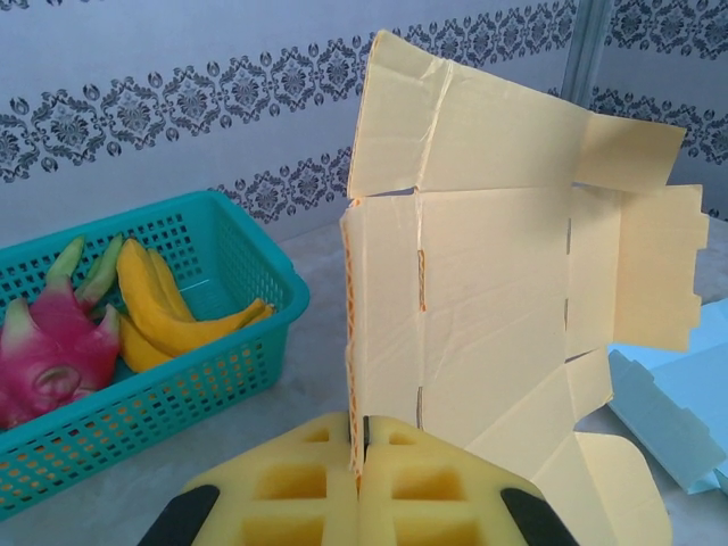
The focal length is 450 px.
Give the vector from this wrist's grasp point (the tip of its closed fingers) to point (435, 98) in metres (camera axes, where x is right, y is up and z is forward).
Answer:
(0.021, 0.084, 0.030)

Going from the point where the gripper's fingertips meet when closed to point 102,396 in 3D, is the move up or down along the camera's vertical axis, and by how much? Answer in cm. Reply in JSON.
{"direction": "down", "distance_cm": 4.3}

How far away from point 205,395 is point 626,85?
77.1 cm

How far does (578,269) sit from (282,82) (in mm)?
409

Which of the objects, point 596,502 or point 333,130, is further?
point 333,130

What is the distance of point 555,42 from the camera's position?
71.5 cm

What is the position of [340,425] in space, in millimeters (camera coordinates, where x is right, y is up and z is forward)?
(-3, -28, 85)

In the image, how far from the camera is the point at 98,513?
33.2 centimetres

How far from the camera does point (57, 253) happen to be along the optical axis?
1.504 feet

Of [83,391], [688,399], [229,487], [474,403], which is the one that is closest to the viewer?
[229,487]

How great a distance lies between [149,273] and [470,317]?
0.371 meters

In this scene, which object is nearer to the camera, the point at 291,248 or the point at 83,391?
the point at 83,391

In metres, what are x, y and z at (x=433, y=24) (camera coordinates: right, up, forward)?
(0.101, 0.330, 0.581)

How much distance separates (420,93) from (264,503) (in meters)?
0.101

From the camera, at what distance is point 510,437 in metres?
0.198

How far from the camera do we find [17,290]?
1.465 feet

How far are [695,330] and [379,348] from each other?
0.442 meters

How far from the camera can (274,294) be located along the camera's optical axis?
39.9cm

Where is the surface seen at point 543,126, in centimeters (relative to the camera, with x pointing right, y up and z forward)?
(7.4, 6.0, 17.7)

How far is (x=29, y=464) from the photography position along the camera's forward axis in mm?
300

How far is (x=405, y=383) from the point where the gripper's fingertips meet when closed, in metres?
0.046

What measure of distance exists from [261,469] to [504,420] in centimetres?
15.0

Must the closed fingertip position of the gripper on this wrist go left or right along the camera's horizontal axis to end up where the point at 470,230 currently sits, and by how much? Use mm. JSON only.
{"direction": "right", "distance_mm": 39}

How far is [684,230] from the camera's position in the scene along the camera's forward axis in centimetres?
24.3

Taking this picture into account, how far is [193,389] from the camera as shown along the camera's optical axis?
34.7 centimetres

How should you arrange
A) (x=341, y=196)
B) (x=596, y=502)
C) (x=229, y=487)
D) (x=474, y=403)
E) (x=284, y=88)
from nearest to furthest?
(x=229, y=487) → (x=474, y=403) → (x=596, y=502) → (x=284, y=88) → (x=341, y=196)

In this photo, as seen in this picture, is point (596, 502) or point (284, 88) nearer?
point (596, 502)
